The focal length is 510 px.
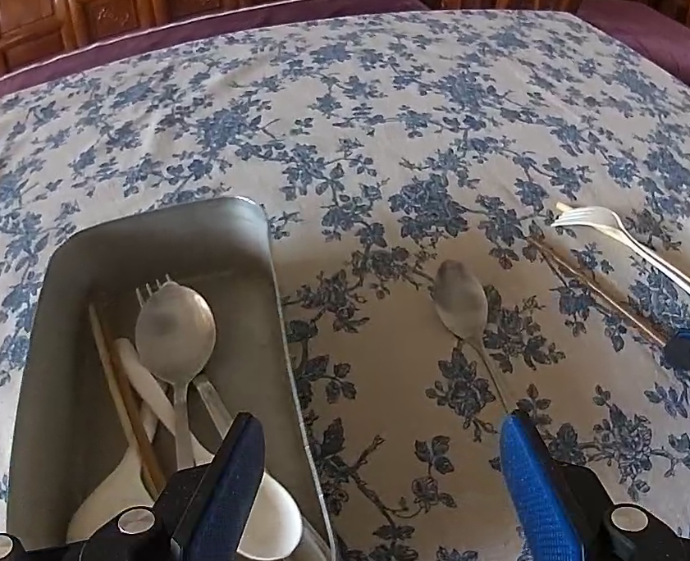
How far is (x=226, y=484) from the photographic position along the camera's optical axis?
0.303 feet

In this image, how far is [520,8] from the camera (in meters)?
0.77

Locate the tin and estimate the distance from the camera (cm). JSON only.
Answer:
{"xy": [254, 261], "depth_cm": 28.5}

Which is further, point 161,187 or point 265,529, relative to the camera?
point 161,187

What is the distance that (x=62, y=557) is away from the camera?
69 mm

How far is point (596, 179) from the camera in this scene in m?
0.35

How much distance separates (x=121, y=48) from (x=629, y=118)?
105.9cm

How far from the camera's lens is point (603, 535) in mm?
69

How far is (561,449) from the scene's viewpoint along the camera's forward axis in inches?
8.19

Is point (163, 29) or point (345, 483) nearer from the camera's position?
point (345, 483)

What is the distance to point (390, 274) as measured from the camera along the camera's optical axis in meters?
0.29

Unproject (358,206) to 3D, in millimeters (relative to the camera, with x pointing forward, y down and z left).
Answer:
(338, -50, -9)

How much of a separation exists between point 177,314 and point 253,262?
59 millimetres

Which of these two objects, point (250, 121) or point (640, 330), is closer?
point (640, 330)

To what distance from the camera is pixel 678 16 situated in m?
1.13

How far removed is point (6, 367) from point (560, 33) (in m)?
0.74

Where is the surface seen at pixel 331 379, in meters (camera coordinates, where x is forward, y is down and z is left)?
(0.245, 0.048, 0.007)

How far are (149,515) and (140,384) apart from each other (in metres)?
0.17
